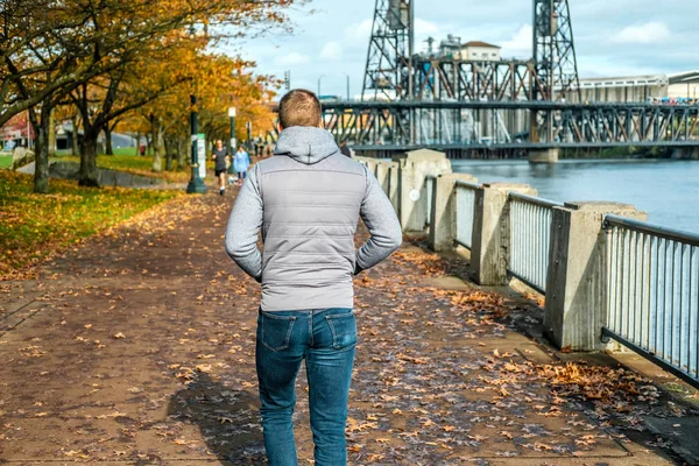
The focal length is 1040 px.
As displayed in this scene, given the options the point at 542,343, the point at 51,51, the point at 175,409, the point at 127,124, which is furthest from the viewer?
the point at 127,124

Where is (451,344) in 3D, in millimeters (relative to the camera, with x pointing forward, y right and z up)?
(9289, 909, -992)

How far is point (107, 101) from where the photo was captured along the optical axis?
35375mm

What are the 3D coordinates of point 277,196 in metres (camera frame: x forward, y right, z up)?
(4.30, -0.30, 0.15)

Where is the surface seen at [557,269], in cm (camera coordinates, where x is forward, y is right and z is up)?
(908, 181, -32)

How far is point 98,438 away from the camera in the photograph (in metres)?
6.21

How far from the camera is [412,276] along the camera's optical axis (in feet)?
46.9

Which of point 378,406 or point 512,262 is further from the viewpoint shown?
point 512,262

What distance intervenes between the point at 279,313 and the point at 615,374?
170 inches

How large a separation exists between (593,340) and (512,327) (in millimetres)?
1384

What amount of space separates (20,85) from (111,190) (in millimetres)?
8120

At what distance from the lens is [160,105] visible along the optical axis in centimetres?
4419

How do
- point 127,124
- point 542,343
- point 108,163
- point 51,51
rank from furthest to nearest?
point 127,124 → point 108,163 → point 51,51 → point 542,343

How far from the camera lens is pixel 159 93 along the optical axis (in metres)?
35.1

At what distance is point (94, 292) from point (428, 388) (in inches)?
245

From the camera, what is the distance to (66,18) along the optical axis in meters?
23.4

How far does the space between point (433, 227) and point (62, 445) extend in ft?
39.4

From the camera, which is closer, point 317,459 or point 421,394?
point 317,459

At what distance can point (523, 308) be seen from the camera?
11.3 metres

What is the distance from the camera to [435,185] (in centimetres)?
1794

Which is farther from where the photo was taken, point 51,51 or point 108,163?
point 108,163

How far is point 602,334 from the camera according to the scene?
872 centimetres

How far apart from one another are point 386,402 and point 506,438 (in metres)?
1.13
